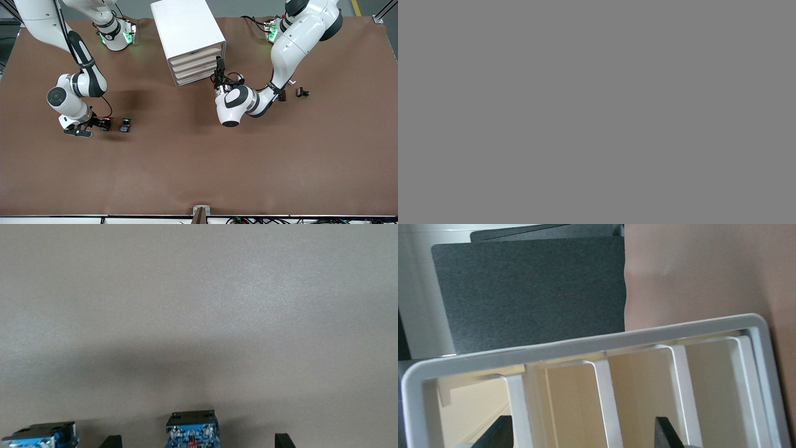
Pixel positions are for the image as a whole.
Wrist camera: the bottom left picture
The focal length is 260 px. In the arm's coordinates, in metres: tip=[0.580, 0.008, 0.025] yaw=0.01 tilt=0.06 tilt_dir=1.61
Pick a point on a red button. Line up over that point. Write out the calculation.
Red button: pixel (193, 445)
Going straight down, the gripper lands at: (199, 434)
Error right in the image ≈ -0.004 m
Error up in the image ≈ -0.008 m
Image right, in the arm's axes = (cos(yaw), sin(yaw)) = (cos(0.01), sin(0.01)) = (1.000, 0.010)
Image up, in the arm's axes = (-sin(yaw), cos(yaw)) = (-0.010, 1.000)
Move = error right × image right + error up × image up = -0.004 × (1.000, 0.010) + (-0.008) × (-0.010, 1.000) = (-0.004, -0.008) m
Goal = tip + move = (0.580, 0.008) + (-0.004, -0.008) = (0.576, 0.000) m
Distance to move = √((-0.004)² + (-0.008)²) = 0.009 m
Already lined up (within 0.02 m)? 0.009 < 0.02, so yes
